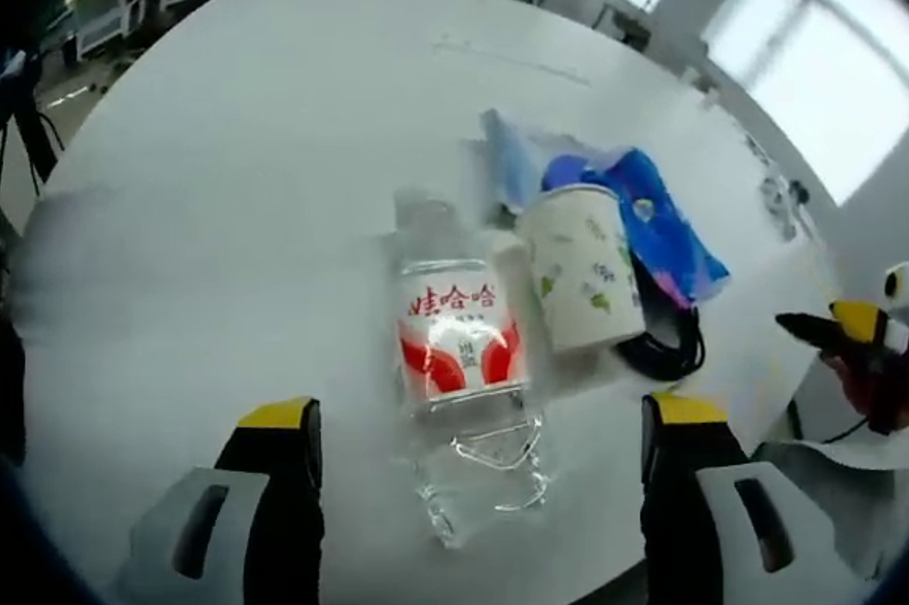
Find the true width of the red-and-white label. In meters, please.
0.044 metres, roughly.

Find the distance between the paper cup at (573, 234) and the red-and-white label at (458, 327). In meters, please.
My estimate is 0.082 metres.

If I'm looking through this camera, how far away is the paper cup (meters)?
It's roughly 0.165 metres from the lens.

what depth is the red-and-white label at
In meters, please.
0.119 metres, roughly.

